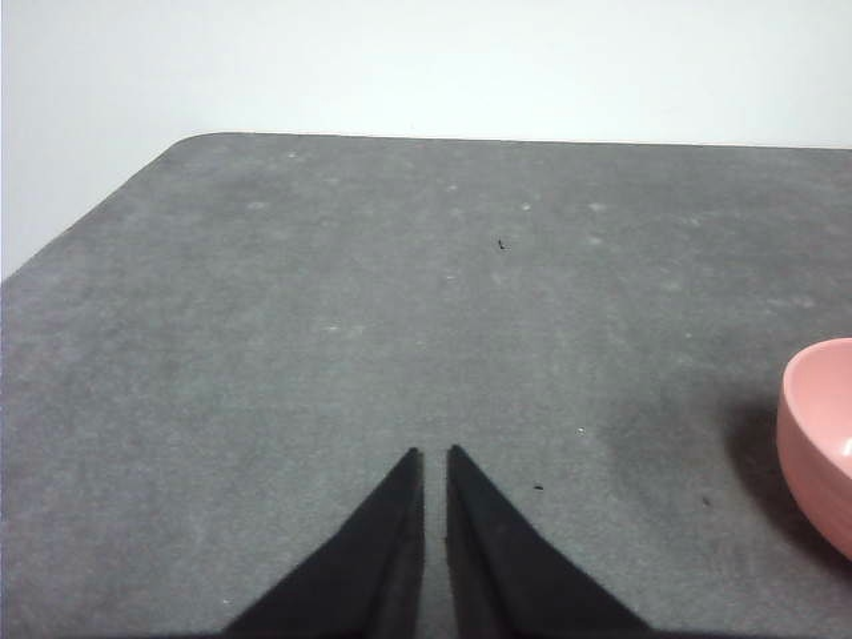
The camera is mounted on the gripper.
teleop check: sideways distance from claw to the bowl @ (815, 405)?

Right by 16.9 centimetres.

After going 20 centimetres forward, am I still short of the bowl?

No.

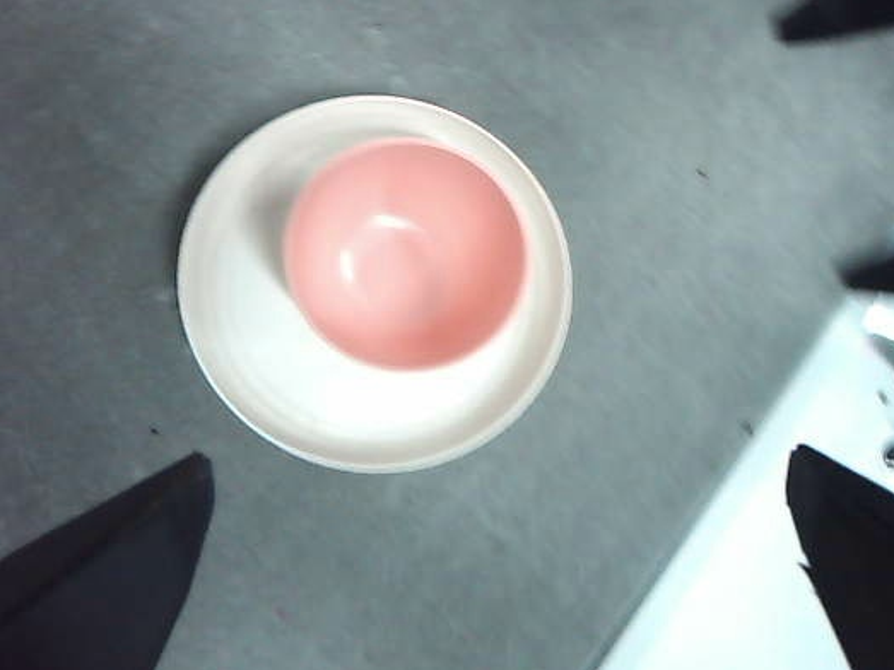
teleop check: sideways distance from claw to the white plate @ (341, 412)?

Left by 8.7 centimetres.

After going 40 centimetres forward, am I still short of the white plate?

No.

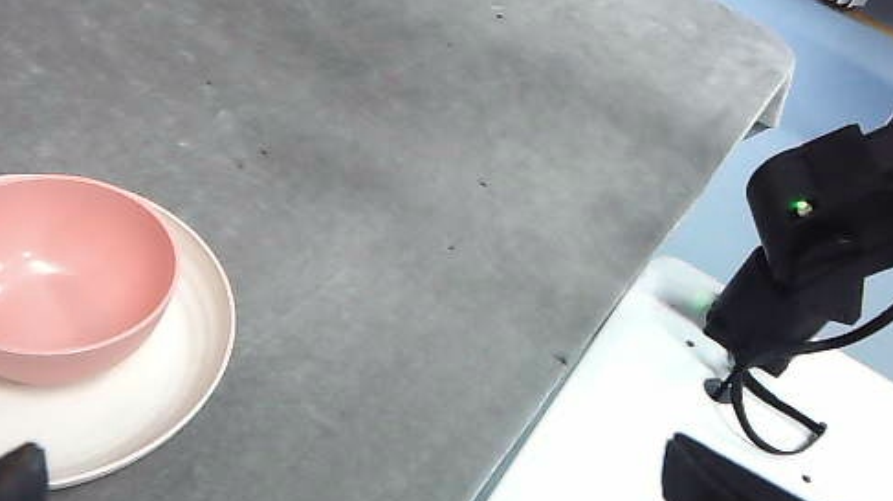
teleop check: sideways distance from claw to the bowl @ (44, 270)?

Left by 17.7 centimetres.

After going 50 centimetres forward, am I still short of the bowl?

No.

